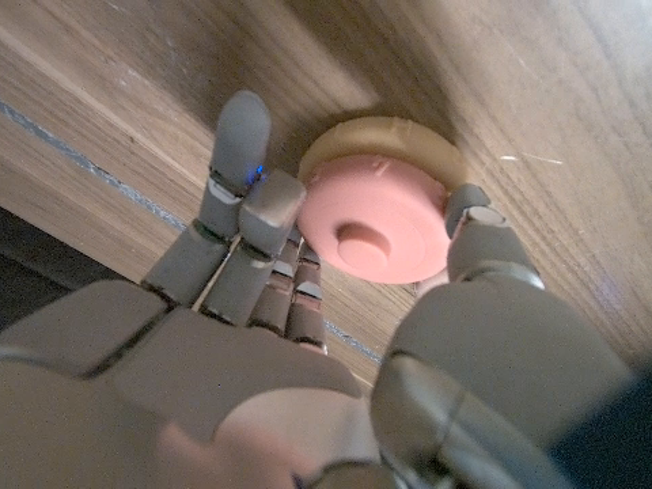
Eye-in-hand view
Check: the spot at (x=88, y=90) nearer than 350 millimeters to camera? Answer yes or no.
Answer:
Yes.
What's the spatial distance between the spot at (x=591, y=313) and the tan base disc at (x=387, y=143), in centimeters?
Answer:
16.9 centimeters.
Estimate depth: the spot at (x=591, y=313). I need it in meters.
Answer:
0.198 meters.
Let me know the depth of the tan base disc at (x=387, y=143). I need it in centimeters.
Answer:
12.4 centimeters.
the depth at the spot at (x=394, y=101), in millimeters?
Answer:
130 millimeters.
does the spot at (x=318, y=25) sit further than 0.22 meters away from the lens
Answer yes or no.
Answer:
No.
